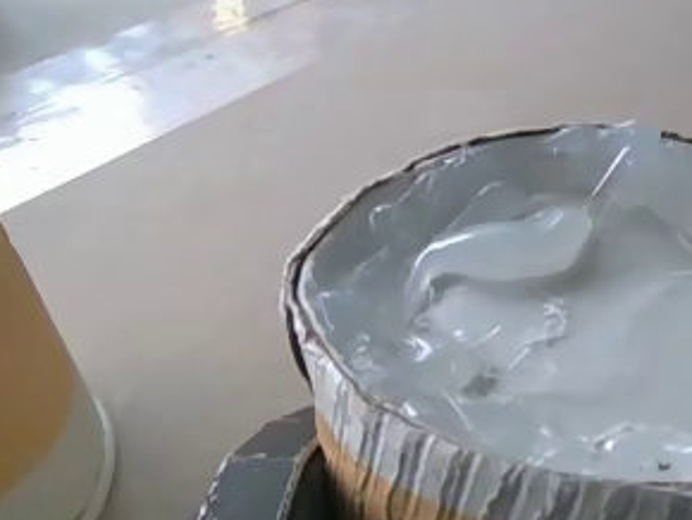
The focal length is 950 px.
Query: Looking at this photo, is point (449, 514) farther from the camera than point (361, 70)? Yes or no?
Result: no
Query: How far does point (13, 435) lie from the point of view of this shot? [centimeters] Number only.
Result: 16.1
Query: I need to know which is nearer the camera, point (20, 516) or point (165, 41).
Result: point (20, 516)
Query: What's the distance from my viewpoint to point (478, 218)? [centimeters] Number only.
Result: 9.9
